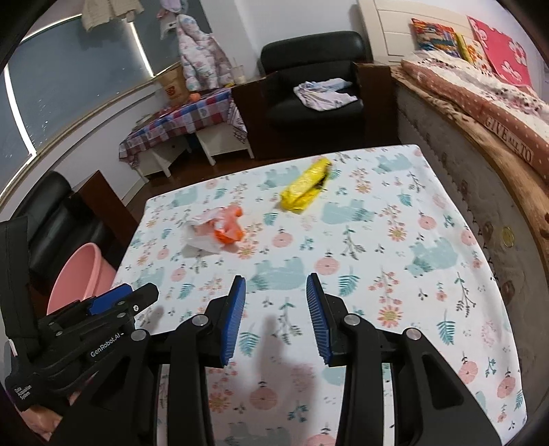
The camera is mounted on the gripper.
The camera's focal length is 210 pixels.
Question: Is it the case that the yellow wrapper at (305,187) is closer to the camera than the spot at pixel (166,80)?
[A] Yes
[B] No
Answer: A

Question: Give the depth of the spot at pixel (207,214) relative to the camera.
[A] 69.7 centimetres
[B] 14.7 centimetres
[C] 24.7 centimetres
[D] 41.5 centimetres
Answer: C

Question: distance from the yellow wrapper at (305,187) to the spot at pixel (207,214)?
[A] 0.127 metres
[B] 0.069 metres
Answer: A

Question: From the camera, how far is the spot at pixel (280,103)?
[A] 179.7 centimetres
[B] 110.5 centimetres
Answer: B

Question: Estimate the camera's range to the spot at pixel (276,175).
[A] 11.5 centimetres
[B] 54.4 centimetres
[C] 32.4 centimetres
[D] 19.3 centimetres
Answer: C

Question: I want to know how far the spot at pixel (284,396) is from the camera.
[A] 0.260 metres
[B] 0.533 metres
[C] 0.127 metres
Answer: C

